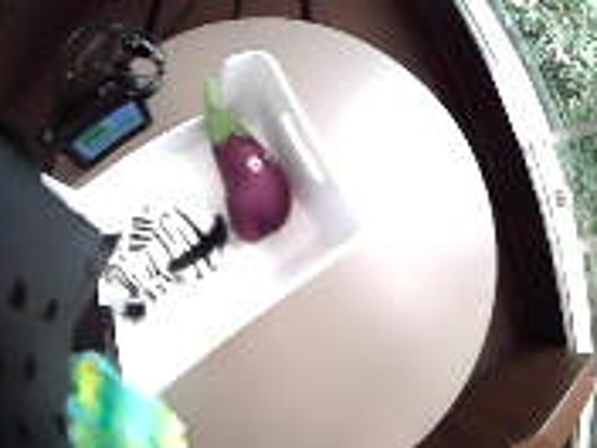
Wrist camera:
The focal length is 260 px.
greater camera distance (the spot at (578, 184), the spot at (401, 208)): The spot at (578, 184).
camera range gap the spot at (435, 83) over the spot at (317, 56): 79cm.
viewer distance to the spot at (401, 347): 42cm.
